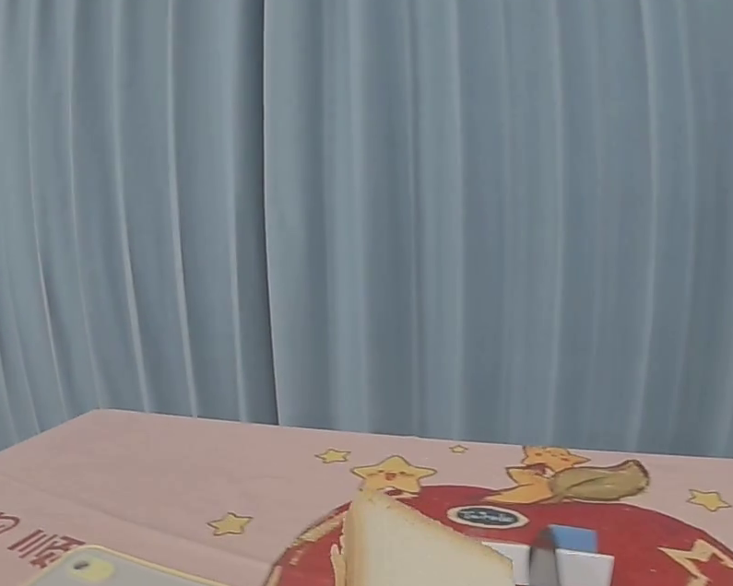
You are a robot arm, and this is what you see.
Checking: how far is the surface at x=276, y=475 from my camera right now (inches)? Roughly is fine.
18 in.
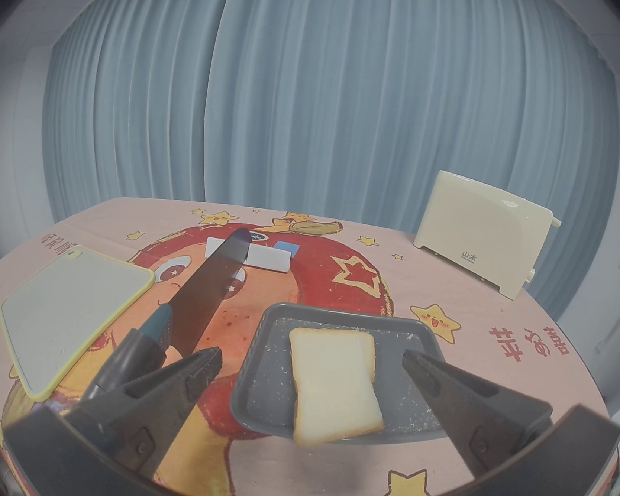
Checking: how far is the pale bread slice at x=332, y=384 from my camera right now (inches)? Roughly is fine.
4 in.
